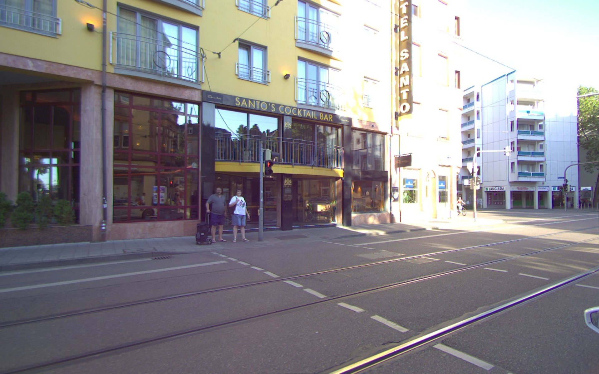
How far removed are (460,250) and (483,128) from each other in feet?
152

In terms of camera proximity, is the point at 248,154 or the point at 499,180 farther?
the point at 499,180

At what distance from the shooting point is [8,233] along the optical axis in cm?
870

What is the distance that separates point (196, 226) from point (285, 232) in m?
3.72

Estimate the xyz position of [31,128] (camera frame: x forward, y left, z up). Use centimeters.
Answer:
(1174, 1031, 224)

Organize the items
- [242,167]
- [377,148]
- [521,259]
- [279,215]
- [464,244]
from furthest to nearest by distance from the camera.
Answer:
[377,148]
[279,215]
[242,167]
[464,244]
[521,259]

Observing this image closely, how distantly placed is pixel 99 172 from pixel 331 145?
9.97 m

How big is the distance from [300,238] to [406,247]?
3883 millimetres

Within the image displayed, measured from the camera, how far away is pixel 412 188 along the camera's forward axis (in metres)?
20.0

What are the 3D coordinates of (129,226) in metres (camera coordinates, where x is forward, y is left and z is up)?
(10.31, 5.80, -1.19)

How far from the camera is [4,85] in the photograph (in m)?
10.3

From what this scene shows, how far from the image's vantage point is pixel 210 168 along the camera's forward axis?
11.7m

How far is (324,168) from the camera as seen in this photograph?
14.4 m

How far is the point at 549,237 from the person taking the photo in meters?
11.0

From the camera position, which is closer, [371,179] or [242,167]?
[242,167]

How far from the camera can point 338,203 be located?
15.5 metres

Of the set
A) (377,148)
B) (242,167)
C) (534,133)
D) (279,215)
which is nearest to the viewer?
(242,167)

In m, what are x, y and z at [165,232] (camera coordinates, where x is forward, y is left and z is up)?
(10.94, 4.86, -1.49)

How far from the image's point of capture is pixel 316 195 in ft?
52.0

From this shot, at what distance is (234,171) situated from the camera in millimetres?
13081

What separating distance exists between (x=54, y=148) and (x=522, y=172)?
50.1 meters

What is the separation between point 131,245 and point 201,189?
3.11 meters

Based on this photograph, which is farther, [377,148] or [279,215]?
[377,148]
